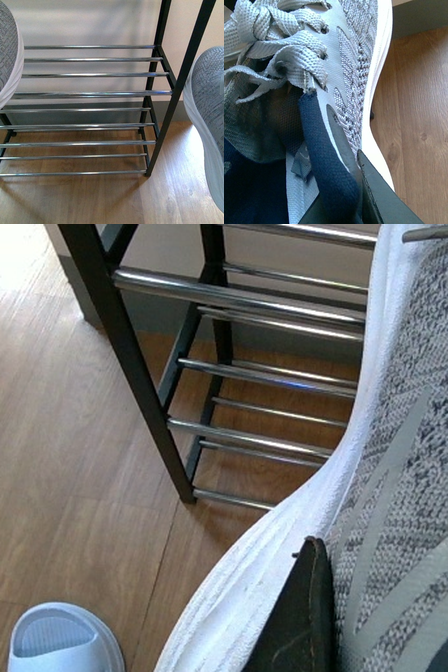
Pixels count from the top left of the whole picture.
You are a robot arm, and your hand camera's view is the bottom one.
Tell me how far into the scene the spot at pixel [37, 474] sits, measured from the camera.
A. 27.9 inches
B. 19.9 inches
A
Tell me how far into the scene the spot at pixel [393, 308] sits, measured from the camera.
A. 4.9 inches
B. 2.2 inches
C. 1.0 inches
A
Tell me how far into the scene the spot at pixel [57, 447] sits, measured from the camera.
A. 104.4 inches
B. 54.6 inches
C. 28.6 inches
C
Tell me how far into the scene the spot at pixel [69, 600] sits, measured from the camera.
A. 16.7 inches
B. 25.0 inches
B
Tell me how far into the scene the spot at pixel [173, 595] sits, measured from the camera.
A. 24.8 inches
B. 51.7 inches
A
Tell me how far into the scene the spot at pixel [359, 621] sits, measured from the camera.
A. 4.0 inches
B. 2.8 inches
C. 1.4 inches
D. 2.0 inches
B
